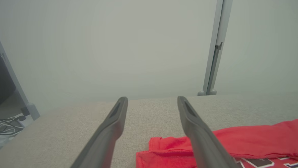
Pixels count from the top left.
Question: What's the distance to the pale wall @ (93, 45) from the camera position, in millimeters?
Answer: About 595 mm

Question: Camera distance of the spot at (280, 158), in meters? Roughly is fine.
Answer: About 0.18 m

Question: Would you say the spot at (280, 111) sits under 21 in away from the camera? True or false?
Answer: True

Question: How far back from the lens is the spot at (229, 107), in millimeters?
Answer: About 333 mm

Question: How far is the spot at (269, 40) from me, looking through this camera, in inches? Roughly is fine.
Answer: About 24 in

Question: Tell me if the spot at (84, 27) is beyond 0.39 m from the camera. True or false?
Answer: True

